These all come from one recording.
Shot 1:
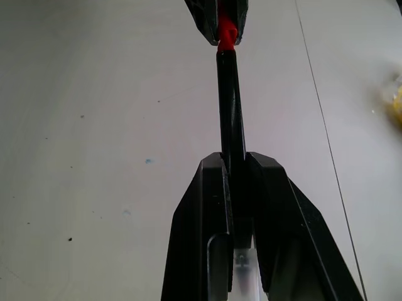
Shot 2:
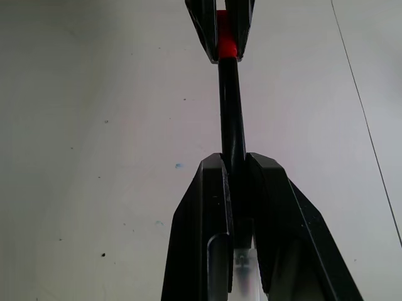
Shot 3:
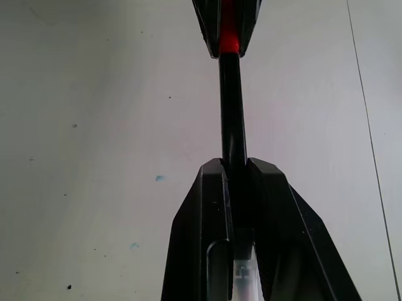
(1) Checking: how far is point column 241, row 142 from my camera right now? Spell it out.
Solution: ninety-four millimetres
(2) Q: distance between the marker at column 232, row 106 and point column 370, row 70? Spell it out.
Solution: two hundred seventy millimetres
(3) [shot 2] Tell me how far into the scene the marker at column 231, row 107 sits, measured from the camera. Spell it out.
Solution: ninety-nine millimetres
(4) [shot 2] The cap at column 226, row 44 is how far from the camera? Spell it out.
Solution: one hundred twelve millimetres
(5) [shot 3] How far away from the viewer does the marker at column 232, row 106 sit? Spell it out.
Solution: ninety-seven millimetres
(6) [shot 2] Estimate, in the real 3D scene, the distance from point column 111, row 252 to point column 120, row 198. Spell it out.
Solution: thirty-one millimetres
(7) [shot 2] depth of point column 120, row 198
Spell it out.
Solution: one hundred fifty-five millimetres
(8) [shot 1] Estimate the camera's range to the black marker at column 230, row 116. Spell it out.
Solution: ninety-six millimetres
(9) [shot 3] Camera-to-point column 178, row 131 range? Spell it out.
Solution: one hundred sixty-nine millimetres
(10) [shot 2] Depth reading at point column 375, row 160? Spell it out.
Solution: two hundred forty-six millimetres
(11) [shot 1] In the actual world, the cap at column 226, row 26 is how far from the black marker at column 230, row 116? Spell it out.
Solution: forty-one millimetres
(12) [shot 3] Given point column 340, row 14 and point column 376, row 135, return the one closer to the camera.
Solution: point column 376, row 135
